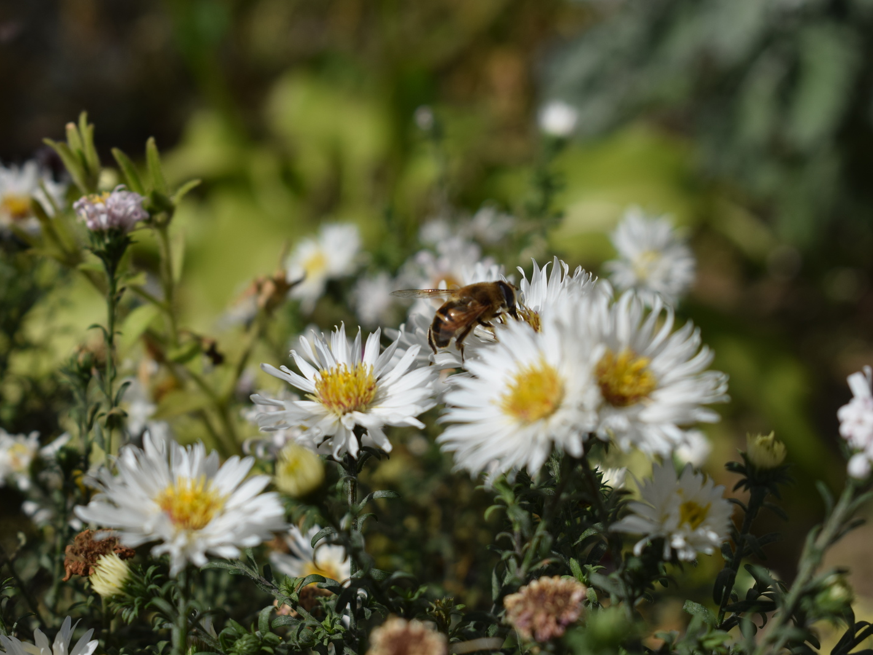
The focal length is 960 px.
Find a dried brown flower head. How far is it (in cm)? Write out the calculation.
Position in the image: (545, 607)
Endpoints: (508, 622), (585, 590)
Size in the image = √((585 - 508)² + (622 - 590)²) = 83 px
True size ≈ 1.1 cm
Distance = focal length × true size / size in the image = 960 × 1.1 / 83 = 12.7 cm
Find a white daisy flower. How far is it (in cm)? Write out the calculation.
Position in the image: (183, 502)
Endpoints: (91, 483), (281, 517)
Size in the image = √((281 - 91)² + (517 - 483)²) = 193 px
True size ≈ 2.6 cm
Distance = focal length × true size / size in the image = 960 × 2.6 / 193 = 12.9 cm
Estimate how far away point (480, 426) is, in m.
0.126
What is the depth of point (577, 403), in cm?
12.0
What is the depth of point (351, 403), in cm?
14.4
